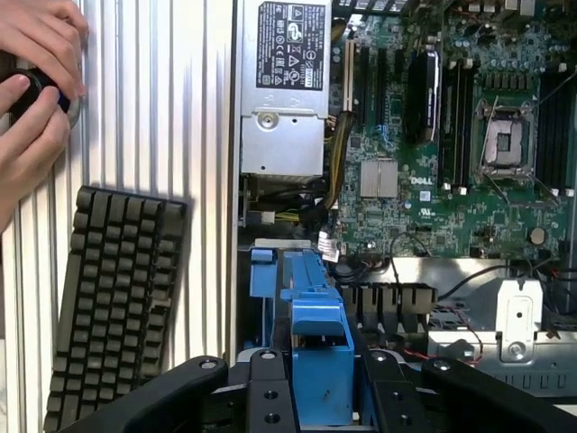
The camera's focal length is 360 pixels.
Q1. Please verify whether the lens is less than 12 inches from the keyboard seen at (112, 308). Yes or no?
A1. no

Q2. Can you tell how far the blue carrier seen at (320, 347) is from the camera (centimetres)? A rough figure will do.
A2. 12 centimetres

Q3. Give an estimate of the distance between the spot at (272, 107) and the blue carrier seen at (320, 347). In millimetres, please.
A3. 201 millimetres

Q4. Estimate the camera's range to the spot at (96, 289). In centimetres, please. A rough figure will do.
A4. 41 centimetres

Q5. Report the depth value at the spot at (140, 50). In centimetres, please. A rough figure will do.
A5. 43 centimetres

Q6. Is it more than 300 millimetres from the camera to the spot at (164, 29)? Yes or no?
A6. yes

